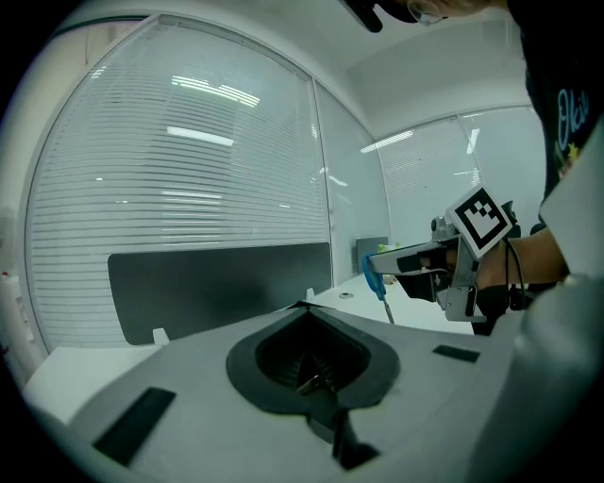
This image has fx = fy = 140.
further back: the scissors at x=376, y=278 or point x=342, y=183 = Point x=342, y=183
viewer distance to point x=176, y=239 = 32.1 cm
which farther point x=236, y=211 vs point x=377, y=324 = Point x=236, y=211
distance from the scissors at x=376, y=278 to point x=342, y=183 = 84.4 cm
